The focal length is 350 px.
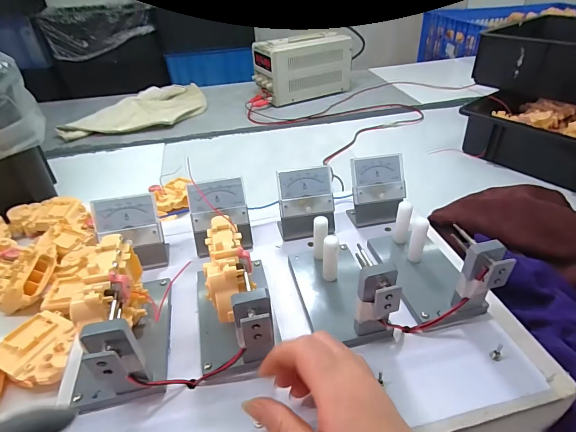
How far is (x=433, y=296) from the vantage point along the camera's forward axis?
0.35 metres

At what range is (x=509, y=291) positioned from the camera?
42.0cm

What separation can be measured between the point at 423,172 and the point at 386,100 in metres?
0.40

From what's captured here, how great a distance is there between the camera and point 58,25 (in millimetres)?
1669

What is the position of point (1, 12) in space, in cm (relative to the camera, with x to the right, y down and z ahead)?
(-125.3, -89.1, 156.8)

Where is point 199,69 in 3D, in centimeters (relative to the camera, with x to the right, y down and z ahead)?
(-47.8, -79.1, 192.5)

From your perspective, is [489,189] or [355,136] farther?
[355,136]

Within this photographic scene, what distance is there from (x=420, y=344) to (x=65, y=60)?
6.644 feet

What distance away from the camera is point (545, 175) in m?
0.62

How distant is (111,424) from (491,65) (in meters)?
0.88

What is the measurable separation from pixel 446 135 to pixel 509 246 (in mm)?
427

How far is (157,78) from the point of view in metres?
1.91

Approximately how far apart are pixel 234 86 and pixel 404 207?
88.7 centimetres

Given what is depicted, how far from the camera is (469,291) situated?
307 millimetres

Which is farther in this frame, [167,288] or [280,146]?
[280,146]

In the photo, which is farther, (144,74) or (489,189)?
(144,74)

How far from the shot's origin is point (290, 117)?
3.024 ft

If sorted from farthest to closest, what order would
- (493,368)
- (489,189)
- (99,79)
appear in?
(99,79) → (489,189) → (493,368)

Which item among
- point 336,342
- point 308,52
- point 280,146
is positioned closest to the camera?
point 336,342

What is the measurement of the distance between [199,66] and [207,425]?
1.96 meters

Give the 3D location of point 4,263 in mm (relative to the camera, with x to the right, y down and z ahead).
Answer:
(-440, 73, 556)

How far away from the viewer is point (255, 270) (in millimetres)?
379

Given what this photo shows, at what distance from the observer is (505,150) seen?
668 mm
